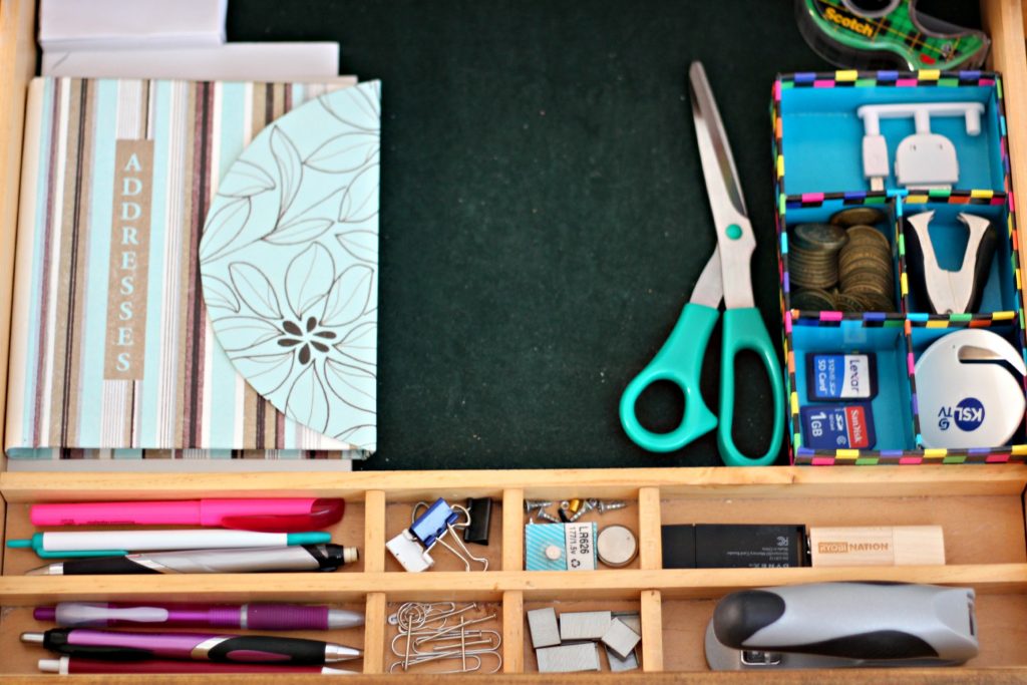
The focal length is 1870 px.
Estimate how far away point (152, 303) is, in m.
0.867
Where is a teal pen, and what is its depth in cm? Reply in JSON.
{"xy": [155, 541], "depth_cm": 83.6}
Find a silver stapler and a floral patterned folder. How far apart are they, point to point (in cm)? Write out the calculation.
Silver stapler: at (843, 628), depth: about 77.3 cm
Floral patterned folder: at (197, 270), depth: about 87.3 cm
Offset in the image plane: about 32.1 cm
Depth offset = 87.3 - 77.3 = 10.0 cm
Total distance = sqrt(offset in the image plane^2 + depth offset^2) = sqrt(32.1^2 + 10.0^2) = 33.6 cm
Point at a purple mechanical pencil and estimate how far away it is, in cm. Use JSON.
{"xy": [188, 646], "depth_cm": 81.7}
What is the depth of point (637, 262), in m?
0.895
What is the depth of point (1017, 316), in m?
0.844
